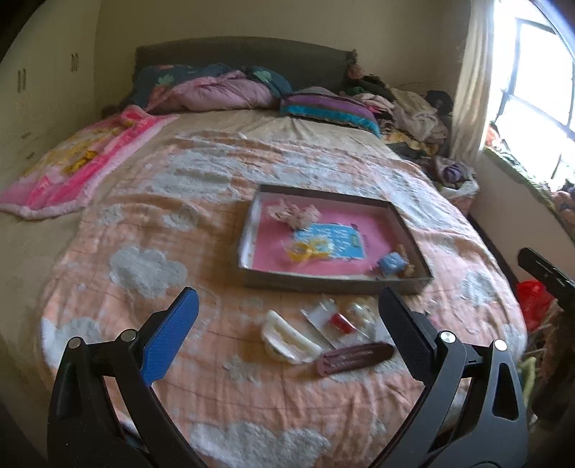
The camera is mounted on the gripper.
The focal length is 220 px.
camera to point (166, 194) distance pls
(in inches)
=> Approximately 17 in.
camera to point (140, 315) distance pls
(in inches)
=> Approximately 9 in.
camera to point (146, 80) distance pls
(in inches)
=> Approximately 36 in.
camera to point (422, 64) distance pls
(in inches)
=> Approximately 62 in.
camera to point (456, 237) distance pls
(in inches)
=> Approximately 17 in.
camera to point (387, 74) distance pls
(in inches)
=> Approximately 68 in.
